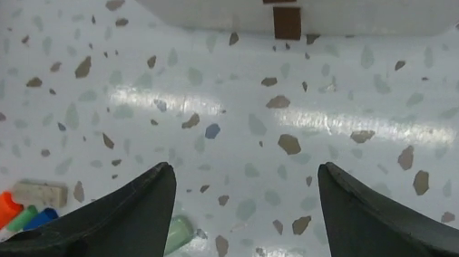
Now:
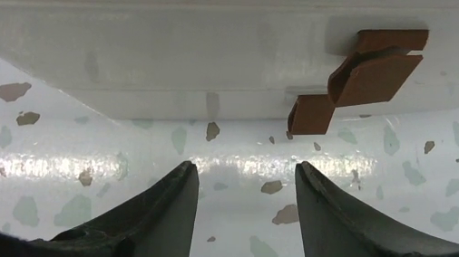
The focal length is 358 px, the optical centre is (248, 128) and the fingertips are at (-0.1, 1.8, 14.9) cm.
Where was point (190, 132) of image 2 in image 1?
[218, 38]
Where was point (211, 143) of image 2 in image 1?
[232, 48]
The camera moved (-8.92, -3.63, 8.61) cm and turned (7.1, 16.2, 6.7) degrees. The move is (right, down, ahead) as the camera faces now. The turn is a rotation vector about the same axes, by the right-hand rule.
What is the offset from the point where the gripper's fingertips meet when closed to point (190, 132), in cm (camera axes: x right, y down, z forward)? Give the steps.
Match in image 1: (218, 38)
Lens distortion: small
Without the rotation = (218, 38) rotated by (-7.1, -16.2, -6.7) degrees = (104, 90)
Shift in x = 104 - 190 = -86 px
Pixels from centre = 104 - 248 = -144 px
Depth = (focal length · move right - pixels from centre · move ahead) / shift = (358 · (-8.92) - (-144) · 8.61) / (-86) = (-3193.36 - (-1239.84)) / (-86) = -1953.52 / (-86) = 22.7 cm
Right of the camera = (x - centre x) · depth / focal length = (190 - 248) · 22.7 / 358 = -3.7 cm
Down from the camera = (y - centre y) · depth / focal length = (132 - 128) · 22.7 / 358 = 0.3 cm
Offset = (right, down, depth) - fingertips = (-3.7, 0.3, 22.7) - (-0.1, 1.8, 14.9) = (-3.6, -1.5, 7.8) cm
Would closing now pinch that exact spot? no
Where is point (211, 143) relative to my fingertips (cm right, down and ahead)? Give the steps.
Match in image 1: (232, 48)
Lens distortion: small
Without the rotation = (232, 48) rotated by (-7.1, -16.2, -6.7) degrees = (121, 99)
Shift in x = 121 - 211 = -90 px
Pixels from centre = 121 - 248 = -127 px
Depth = (focal length · move right - pixels from centre · move ahead) / shift = (358 · (-8.92) - (-127) · 8.61) / (-90) = (-3193.36 - (-1093.47)) / (-90) = -2099.89 / (-90) = 23.3 cm
Right of the camera = (x - centre x) · depth / focal length = (211 - 248) · 23.3 / 358 = -2.4 cm
Down from the camera = (y - centre y) · depth / focal length = (143 - 128) · 23.3 / 358 = 1.0 cm
Offset = (right, down, depth) - fingertips = (-2.4, 1.0, 23.3) - (-0.1, 1.8, 14.9) = (-2.3, -0.8, 8.4) cm
Would closing now pinch that exact spot? no
